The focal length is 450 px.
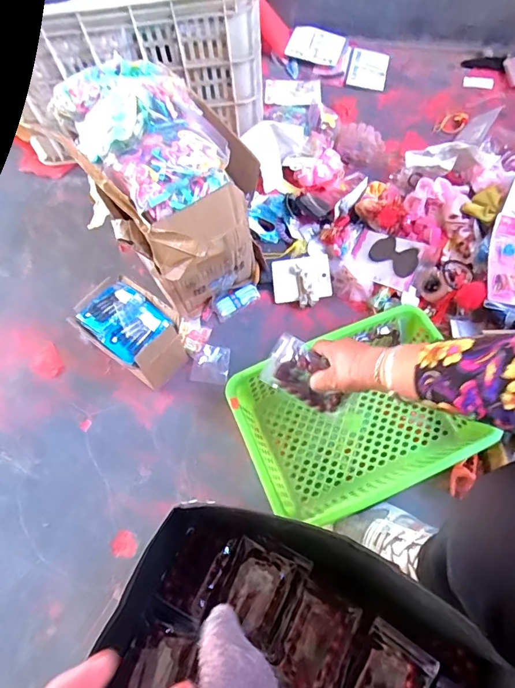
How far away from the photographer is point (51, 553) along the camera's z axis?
25.47 inches

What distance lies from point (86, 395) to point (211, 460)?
23.6cm

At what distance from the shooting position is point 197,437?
0.701m

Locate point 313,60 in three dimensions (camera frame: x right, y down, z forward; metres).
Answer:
(0.136, -0.692, 1.111)

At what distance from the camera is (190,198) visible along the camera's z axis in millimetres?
600

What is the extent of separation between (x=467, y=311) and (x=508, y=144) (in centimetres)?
42.2

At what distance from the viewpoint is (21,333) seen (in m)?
0.803

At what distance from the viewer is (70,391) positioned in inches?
29.46

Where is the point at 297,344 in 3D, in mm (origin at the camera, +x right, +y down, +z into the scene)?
(51, 1, 582)

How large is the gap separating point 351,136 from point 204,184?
1.484ft

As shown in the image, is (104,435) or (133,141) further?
(104,435)

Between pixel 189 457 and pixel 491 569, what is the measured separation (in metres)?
0.495

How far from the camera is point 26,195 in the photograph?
3.119 ft

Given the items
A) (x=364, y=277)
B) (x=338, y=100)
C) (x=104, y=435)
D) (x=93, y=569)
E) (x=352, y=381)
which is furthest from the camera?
(x=338, y=100)

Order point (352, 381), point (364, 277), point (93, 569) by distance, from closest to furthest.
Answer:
point (352, 381) → point (93, 569) → point (364, 277)

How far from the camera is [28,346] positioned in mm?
787

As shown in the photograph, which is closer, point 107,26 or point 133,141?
point 133,141

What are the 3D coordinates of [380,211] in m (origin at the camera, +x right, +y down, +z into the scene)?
(0.216, -0.232, 0.798)

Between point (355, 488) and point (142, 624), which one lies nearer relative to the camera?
point (142, 624)

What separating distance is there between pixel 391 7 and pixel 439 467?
3.536 ft

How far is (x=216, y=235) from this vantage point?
63.9 centimetres

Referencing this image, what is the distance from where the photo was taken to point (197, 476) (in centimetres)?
68.2

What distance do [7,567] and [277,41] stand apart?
4.007 ft
